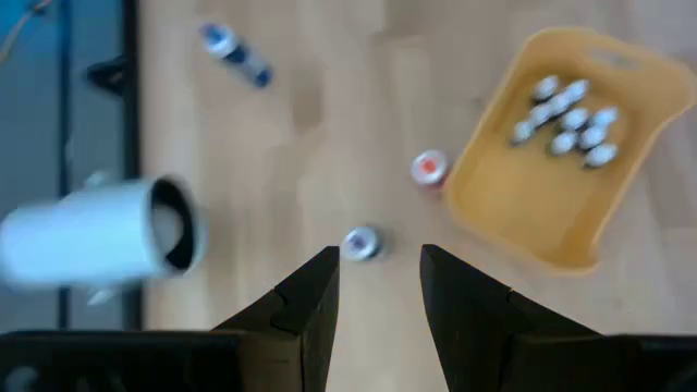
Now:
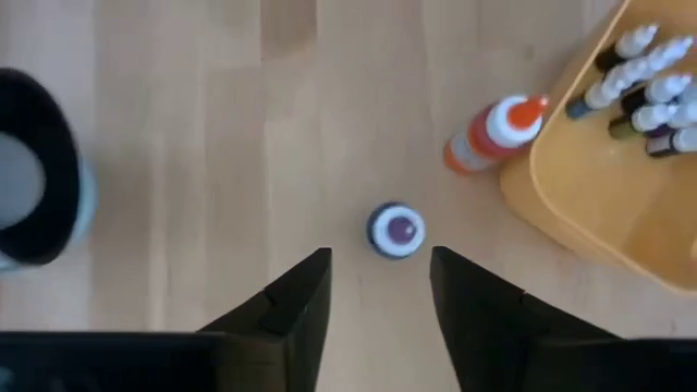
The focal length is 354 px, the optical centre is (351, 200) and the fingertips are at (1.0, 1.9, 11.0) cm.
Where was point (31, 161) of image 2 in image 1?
[174, 217]
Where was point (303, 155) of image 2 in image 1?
[324, 197]
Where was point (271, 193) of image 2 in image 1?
[306, 225]
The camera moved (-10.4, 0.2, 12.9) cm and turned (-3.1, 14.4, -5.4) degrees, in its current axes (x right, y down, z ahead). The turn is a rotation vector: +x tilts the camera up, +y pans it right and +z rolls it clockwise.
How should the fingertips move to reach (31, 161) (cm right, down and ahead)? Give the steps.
Same point in image 1: (174, 217)
Lens distortion: small, but the parallax is too slight for a reliable depth
Estimated depth ≈ 20.3 cm
Right of the camera ≈ -18.7 cm
Down from the camera ≈ -2.2 cm
Offset = (right, down, depth) − fingertips = (-18.7, -2.2, 20.3) − (1.0, 1.9, 11.0) = (-19.7, -4.1, 9.3) cm
If I closed now, would that point be between the fingertips? no
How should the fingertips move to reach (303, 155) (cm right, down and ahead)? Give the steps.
Same point in image 1: (324, 197)
Lens distortion: small
Without the rotation = (324, 197) rotated by (3.1, -14.4, 5.4) degrees = (232, 170)
Shift in x = 232 − 303 = -71 px
Pixels from centre = 232 − 351 = -119 px
Depth = (focal length × move right − pixels from centre × move ahead) / shift = (354 × (-10.4) − (-119) × 12.9) / (-71) = (-3681.6 − (-1535.1)) / (-71) = -2146.5 / (-71) = 30.2 cm
Right of the camera = (x − centre x) × depth / focal length = (303 − 351) × 30.2 / 354 = -4.1 cm
Down from the camera = (y − centre y) × depth / focal length = (155 − 200) × 30.2 / 354 = -3.8 cm
Offset = (right, down, depth) − fingertips = (-4.1, -3.8, 30.2) − (1.0, 1.9, 11.0) = (-5.1, -5.7, 19.2) cm
If I closed now, would that point be between the fingertips? no
